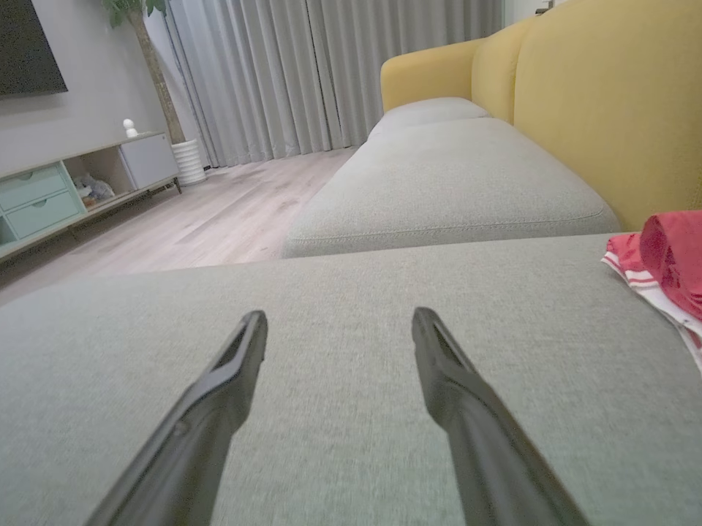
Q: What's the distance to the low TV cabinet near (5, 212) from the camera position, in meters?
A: roughly 1.645 m
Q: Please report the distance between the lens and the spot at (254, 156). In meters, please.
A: roughly 3.841 m
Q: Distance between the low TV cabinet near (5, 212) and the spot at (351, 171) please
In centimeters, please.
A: roughly 183.4 cm
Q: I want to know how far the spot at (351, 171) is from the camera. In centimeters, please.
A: roughly 89.5 cm
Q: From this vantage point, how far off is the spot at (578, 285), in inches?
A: roughly 11.4 in
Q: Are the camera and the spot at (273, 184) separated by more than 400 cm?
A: no
